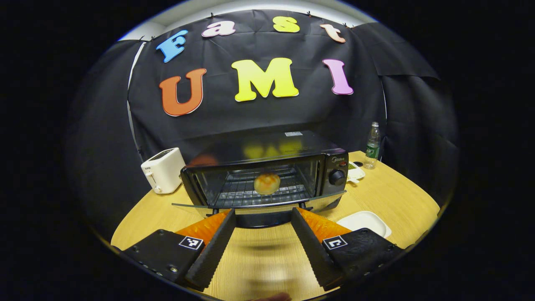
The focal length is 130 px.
What is the position of the bun expressed in the camera frame? Axes: x forward, y left, z up. Answer in centimetres. Answer: [30.7, -0.2, -7.9]
